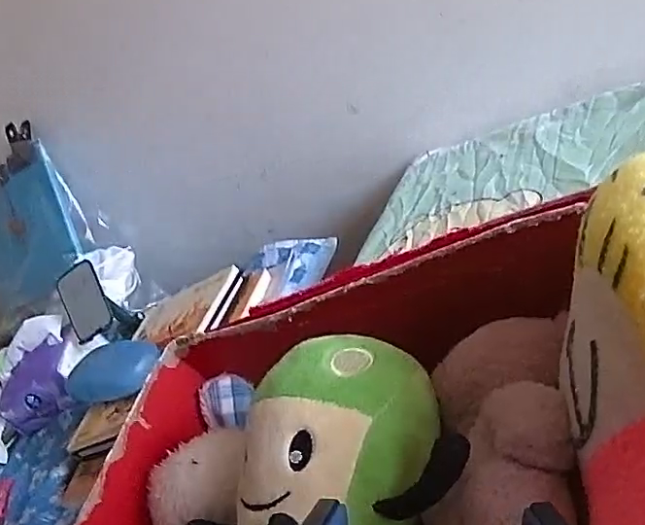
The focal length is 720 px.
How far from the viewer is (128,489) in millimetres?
315

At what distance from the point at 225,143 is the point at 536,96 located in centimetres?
35.2

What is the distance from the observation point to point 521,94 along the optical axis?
0.658 metres

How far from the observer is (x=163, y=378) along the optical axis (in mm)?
356

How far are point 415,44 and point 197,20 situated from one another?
0.763ft

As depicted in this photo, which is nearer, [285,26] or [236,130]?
[285,26]

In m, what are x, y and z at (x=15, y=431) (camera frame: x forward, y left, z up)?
(0.882, 0.412, -0.209)

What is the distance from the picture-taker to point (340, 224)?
2.730 ft

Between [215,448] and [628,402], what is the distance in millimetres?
184

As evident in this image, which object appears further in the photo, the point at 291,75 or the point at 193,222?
the point at 193,222

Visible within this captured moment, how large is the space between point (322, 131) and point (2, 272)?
53.8cm

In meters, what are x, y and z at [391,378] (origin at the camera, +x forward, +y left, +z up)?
(0.249, -0.024, -0.040)

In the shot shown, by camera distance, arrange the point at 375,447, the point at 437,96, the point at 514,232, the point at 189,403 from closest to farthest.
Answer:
the point at 375,447 < the point at 514,232 < the point at 189,403 < the point at 437,96

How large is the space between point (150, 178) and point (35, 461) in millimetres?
372

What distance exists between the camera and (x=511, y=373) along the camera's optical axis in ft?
0.796

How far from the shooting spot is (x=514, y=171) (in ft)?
1.945

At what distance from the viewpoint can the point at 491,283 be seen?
28.9cm

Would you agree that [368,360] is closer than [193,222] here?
Yes

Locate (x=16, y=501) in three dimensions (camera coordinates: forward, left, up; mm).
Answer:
(719, 345, -249)

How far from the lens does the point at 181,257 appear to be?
0.958m

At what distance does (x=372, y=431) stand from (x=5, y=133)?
84.7 centimetres

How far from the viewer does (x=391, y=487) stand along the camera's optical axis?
23.0cm

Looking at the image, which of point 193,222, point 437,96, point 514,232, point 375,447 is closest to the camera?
point 375,447
